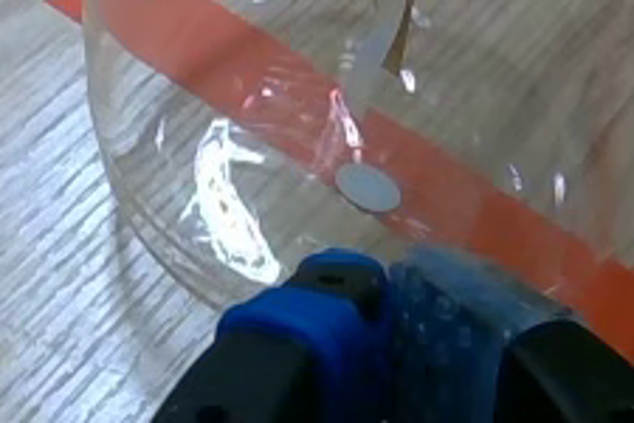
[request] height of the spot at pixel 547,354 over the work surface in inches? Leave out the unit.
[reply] 2.9
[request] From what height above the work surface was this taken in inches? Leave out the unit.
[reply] 6.3
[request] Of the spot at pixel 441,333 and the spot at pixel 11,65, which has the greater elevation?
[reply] spot at pixel 441,333
